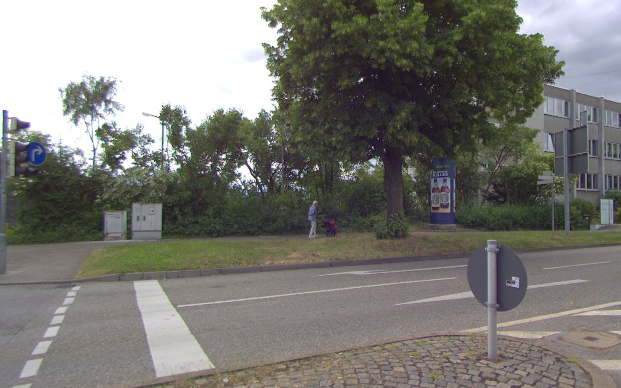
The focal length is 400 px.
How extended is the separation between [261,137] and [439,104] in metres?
8.50

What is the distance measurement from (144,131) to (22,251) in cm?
845

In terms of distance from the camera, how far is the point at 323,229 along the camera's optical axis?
16559 mm

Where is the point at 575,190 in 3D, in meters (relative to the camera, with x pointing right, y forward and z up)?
(25.66, 37.29, 0.28)

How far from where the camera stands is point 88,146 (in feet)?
54.9

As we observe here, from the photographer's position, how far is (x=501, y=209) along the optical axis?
22.4 metres

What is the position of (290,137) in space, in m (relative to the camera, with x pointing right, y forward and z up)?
(-0.69, 13.72, 1.86)

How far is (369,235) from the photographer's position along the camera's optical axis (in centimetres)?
1409

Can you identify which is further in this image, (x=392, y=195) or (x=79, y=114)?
(x=79, y=114)

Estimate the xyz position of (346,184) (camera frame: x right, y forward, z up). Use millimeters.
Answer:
(2054, 22556, 522)

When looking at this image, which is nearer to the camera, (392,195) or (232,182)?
(392,195)

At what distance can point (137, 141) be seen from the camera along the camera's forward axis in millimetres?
18503

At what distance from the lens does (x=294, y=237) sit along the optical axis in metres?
14.6

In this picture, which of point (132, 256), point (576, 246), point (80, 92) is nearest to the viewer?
point (132, 256)

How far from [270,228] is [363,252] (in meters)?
6.81

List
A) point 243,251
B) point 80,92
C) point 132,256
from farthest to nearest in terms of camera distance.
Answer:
point 80,92 → point 243,251 → point 132,256

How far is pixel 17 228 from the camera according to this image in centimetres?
1542

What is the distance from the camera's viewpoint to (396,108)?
11.5m

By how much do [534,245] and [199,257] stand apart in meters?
11.6

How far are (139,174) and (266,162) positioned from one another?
678 centimetres

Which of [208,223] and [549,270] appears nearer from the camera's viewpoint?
[549,270]

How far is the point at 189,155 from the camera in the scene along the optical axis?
18.3m

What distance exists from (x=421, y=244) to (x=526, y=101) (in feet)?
25.7
